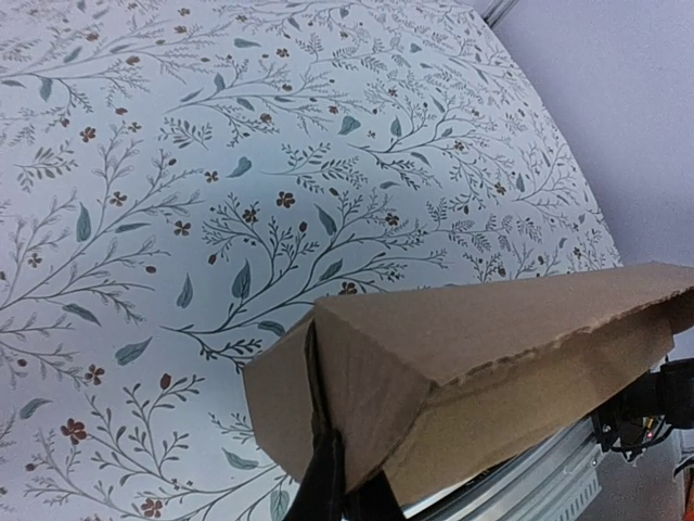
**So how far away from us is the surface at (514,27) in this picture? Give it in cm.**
65.3

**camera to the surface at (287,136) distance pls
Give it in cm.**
34.6

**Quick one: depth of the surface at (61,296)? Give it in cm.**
22.2

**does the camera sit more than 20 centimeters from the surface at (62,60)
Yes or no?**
yes

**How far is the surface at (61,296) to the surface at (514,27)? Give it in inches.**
35.6

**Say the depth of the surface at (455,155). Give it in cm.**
42.6

